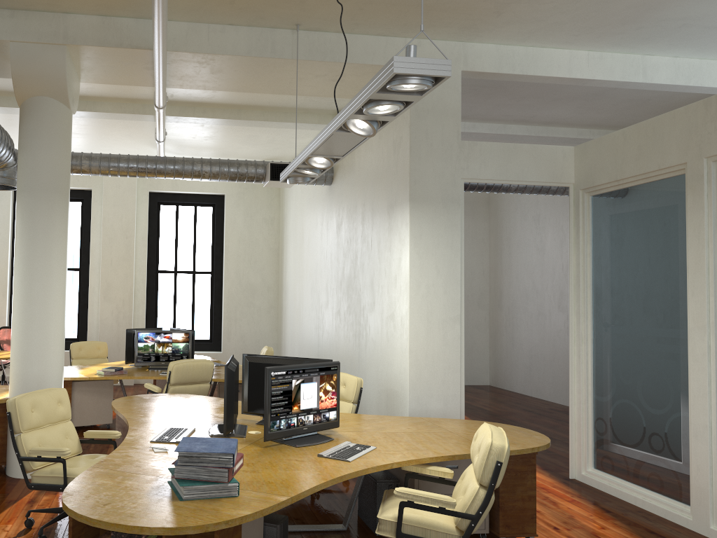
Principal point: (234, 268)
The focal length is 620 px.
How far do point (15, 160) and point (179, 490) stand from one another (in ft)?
19.3

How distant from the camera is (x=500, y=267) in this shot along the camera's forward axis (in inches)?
519

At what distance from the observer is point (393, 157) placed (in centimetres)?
668

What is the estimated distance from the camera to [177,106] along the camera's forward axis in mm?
8687

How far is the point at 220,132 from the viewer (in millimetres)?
10000

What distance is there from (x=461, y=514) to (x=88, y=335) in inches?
394

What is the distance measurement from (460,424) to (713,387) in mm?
1887

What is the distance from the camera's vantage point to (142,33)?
5984 millimetres

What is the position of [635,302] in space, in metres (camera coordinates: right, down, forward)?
(3.66, 0.30, 5.67)

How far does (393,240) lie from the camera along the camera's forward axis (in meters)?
6.61

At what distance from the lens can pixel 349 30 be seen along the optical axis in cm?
615

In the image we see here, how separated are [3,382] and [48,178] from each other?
6390 mm

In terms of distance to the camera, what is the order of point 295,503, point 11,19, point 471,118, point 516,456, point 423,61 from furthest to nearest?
1. point 471,118
2. point 11,19
3. point 295,503
4. point 516,456
5. point 423,61

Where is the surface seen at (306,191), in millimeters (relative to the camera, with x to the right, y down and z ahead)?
(1243, -1338, 10737)

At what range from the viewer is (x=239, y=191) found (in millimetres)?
13040

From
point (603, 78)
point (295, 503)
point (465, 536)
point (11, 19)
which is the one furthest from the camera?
point (603, 78)

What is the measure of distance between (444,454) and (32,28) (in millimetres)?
5121

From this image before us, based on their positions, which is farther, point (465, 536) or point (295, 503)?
point (295, 503)

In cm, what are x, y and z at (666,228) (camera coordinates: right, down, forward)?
(372, -35, 535)

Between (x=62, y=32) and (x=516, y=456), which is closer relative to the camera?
(x=516, y=456)

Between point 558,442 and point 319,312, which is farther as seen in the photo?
point 319,312

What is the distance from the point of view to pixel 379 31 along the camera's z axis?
616 centimetres

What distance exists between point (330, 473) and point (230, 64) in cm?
427
